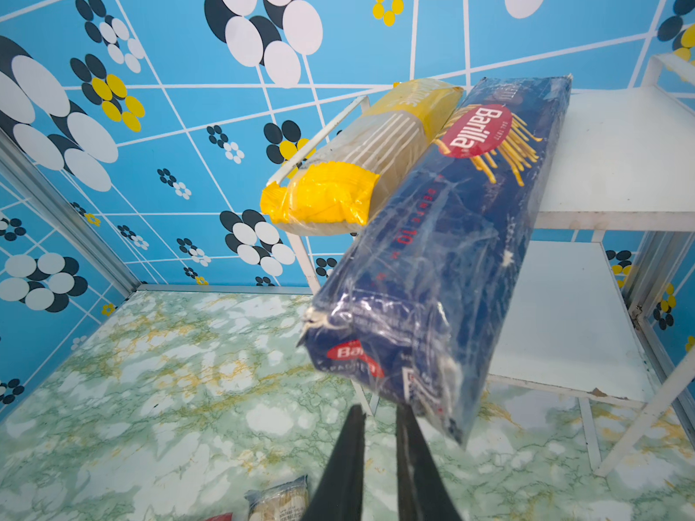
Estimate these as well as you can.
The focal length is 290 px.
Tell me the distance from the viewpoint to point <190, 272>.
0.815 metres
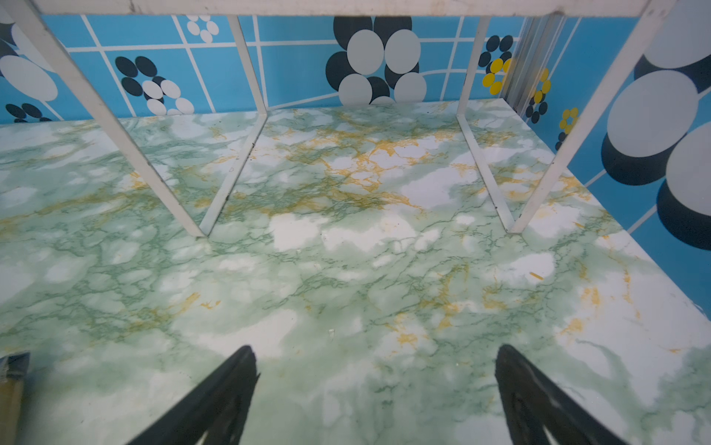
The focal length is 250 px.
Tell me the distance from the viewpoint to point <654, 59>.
0.247 metres
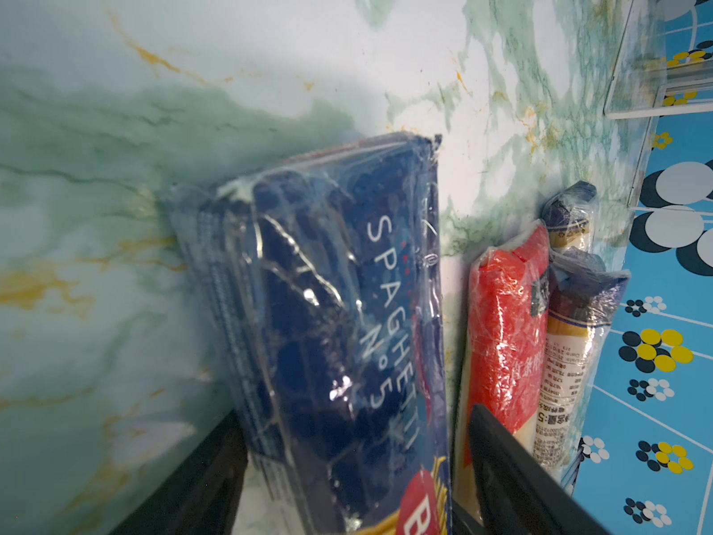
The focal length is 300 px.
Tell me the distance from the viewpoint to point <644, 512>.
0.588 metres
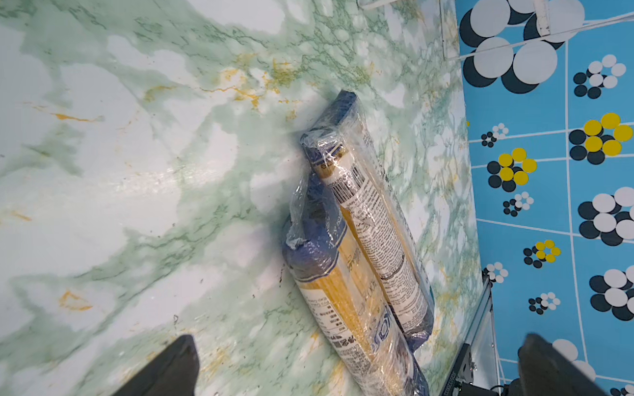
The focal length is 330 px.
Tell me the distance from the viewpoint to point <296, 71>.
0.255 metres
